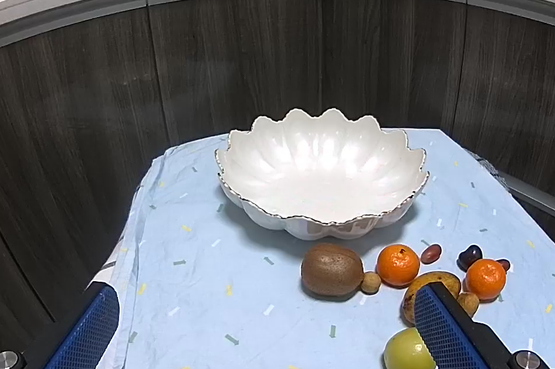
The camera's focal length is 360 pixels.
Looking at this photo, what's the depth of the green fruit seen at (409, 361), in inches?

Around 9.5 inches.

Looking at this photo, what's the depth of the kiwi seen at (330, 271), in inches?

Around 13.0 inches.

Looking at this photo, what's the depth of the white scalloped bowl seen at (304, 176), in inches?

Around 21.2 inches.

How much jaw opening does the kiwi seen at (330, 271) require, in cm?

Around 6.1 centimeters.

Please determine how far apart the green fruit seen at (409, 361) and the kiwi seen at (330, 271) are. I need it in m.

Around 0.117 meters.

